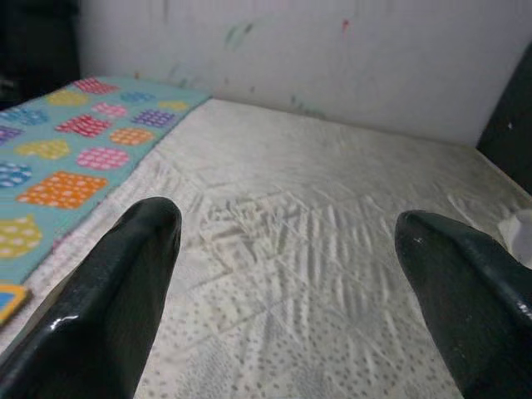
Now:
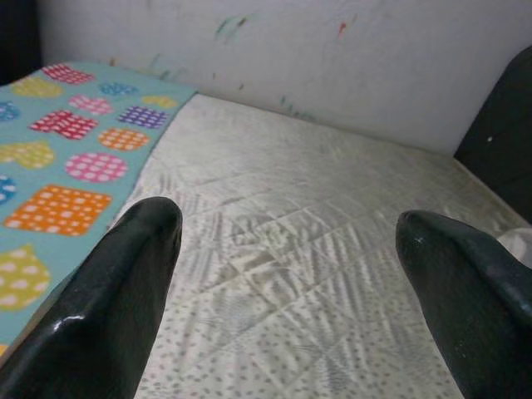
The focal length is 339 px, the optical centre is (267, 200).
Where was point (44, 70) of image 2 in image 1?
[76, 84]
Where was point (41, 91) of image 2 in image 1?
[70, 101]
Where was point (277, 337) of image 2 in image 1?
[225, 294]
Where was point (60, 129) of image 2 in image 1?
[79, 129]
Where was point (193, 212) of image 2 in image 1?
[178, 193]
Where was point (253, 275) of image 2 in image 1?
[218, 244]
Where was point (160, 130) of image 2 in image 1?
[166, 129]
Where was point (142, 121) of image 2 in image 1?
[152, 122]
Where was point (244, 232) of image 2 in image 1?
[221, 210]
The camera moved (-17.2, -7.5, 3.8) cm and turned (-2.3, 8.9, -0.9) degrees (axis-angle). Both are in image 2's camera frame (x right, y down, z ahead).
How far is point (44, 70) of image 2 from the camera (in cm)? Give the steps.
In image 1: (76, 84)
Lens distortion: small
Corrected for the turn = (76, 84) rotated by (2.3, -8.9, 0.9) degrees = (-2, 51)
Disparity in x = -2 - 44 = -46 px
Pixels from centre = -2 - 267 = -269 px
Depth = (focal length × move right - pixels from centre × move ahead) / disparity = (339 × (-17.2) - (-269) × 3.8) / (-46) = (-5830.8 - (-1022.2)) / (-46) = -4808.6 / (-46) = 104.5 cm
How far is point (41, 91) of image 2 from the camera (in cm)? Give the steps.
In image 1: (70, 101)
Lens distortion: small
Corrected for the turn = (70, 101) rotated by (2.3, -8.9, 0.9) degrees = (-10, 70)
Disparity in x = -10 - 41 = -51 px
Pixels from centre = -10 - 267 = -277 px
Depth = (focal length × move right - pixels from centre × move ahead) / disparity = (339 × (-17.2) - (-277) × 3.8) / (-51) = (-5830.8 - (-1052.6)) / (-51) = -4778.2 / (-51) = 93.7 cm
